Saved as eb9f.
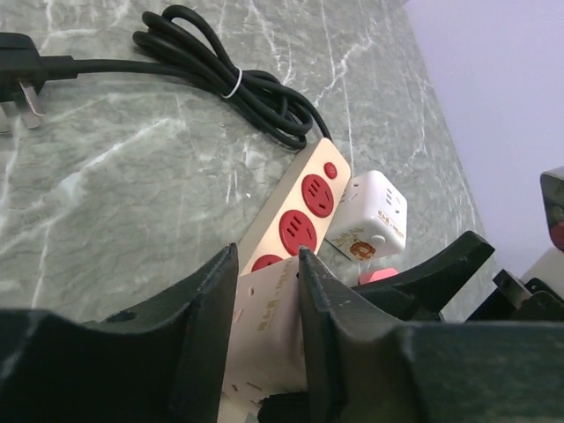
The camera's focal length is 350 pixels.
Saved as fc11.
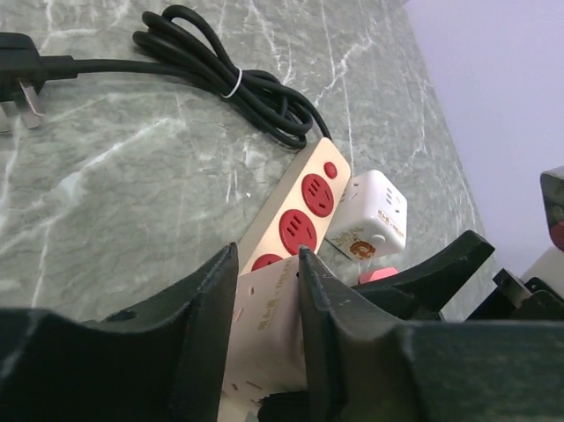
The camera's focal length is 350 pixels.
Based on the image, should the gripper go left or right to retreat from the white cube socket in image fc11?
left
